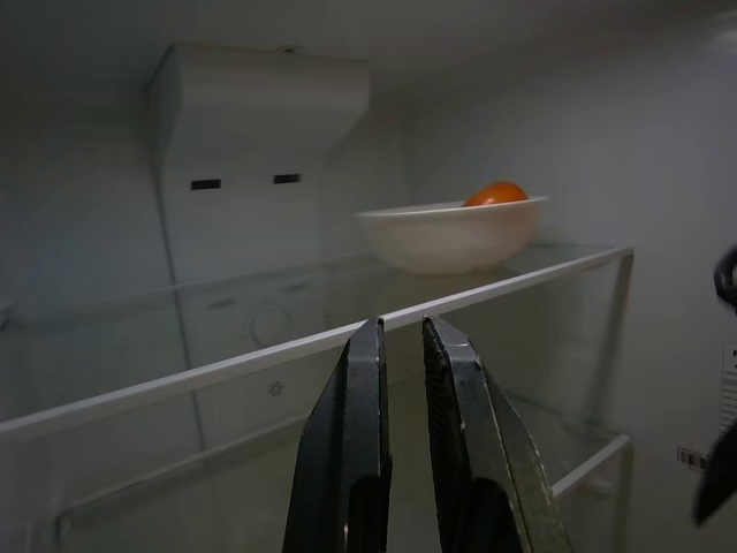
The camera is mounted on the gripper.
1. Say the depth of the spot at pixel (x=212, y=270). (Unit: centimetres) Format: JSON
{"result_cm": 46.5}
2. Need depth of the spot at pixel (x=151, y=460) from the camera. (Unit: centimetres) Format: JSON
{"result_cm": 45.6}
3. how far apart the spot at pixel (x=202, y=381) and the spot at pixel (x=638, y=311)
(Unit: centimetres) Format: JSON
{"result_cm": 36.1}
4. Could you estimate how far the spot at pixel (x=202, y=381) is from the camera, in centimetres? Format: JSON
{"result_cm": 19.0}
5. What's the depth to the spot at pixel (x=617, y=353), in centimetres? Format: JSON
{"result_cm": 41.0}
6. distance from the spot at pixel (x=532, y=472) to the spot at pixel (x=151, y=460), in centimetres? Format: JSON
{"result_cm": 48.3}
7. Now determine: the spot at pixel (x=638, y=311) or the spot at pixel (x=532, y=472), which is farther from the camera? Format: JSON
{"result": "spot at pixel (x=638, y=311)"}
